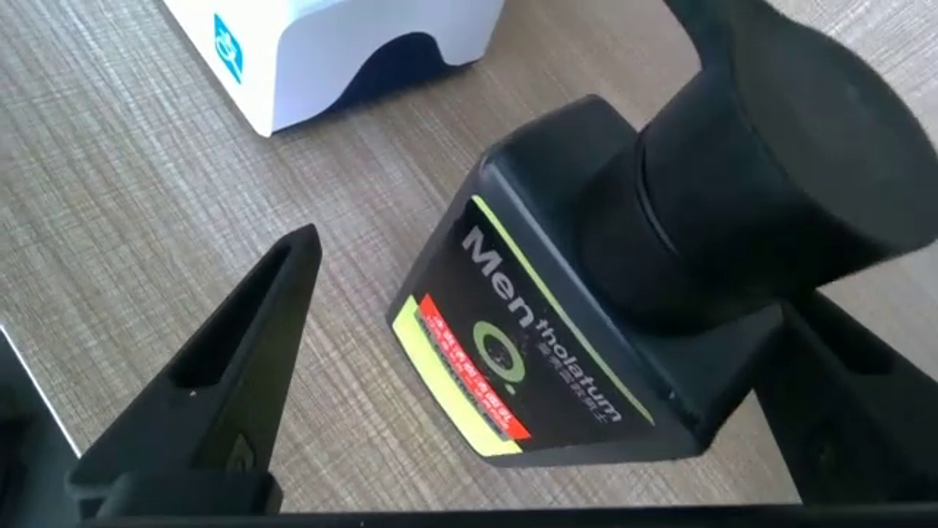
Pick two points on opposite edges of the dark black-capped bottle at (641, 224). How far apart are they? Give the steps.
Physical size ≈ 6.0 cm
Opposite edges: (543, 117), (764, 358)
Apparent size = √((764 - 543)² + (358 - 117)²) = 327 px
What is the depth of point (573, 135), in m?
0.09
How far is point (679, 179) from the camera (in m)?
0.06
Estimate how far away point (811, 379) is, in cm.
8.2
